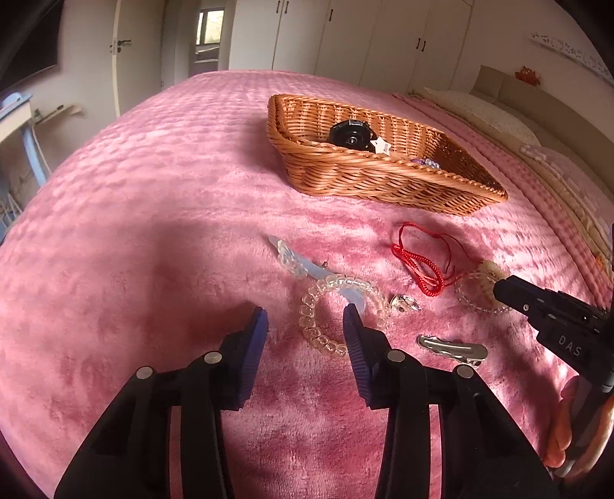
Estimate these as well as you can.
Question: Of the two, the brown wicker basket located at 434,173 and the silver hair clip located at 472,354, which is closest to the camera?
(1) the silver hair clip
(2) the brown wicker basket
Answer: (1)

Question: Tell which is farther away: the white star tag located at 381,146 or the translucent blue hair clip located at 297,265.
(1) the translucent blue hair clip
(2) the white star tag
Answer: (2)

